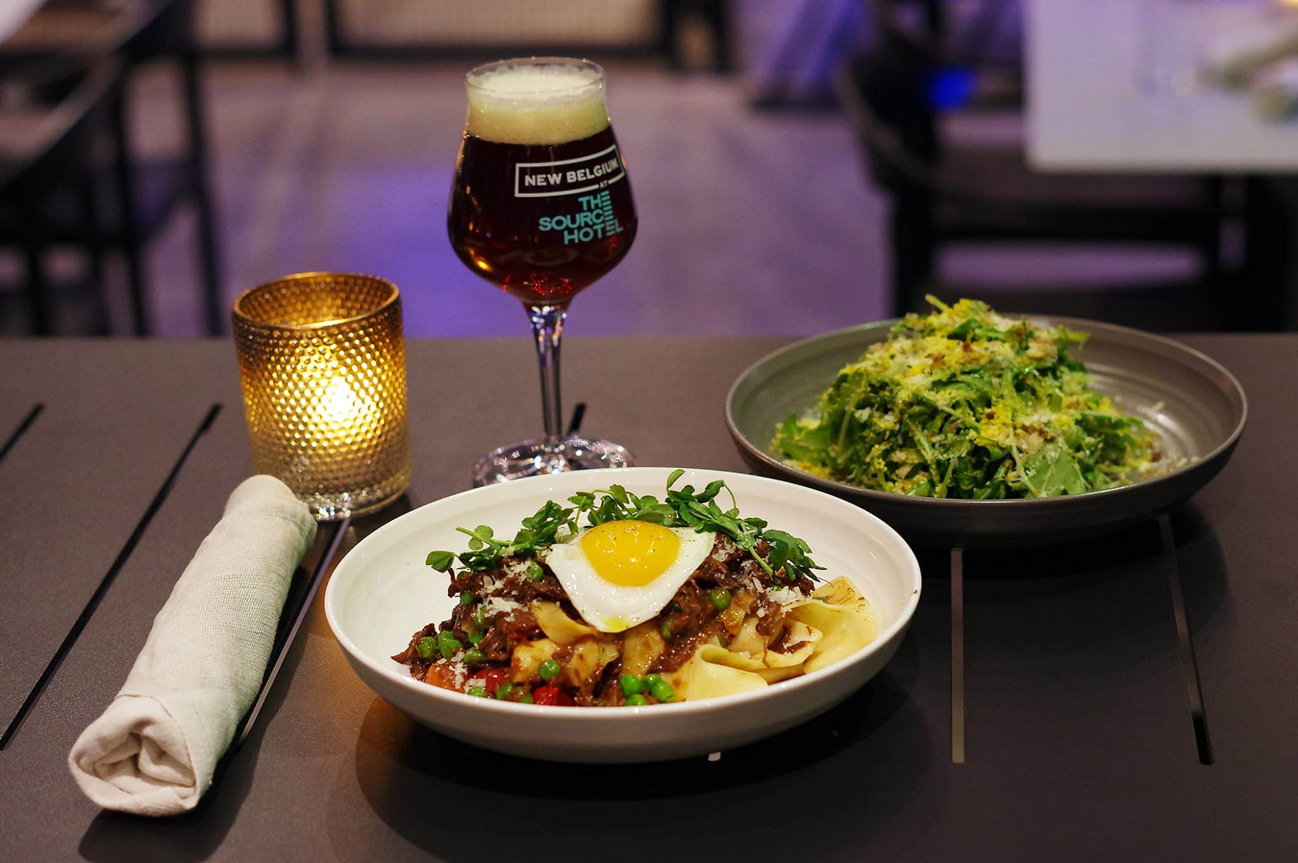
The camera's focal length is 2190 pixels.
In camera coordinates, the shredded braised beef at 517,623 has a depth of 83.6 centimeters.
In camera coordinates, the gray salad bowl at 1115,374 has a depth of 111.7 centimeters.
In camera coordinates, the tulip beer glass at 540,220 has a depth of 101.9 centimeters.
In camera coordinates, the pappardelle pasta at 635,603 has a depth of 83.1 centimeters.
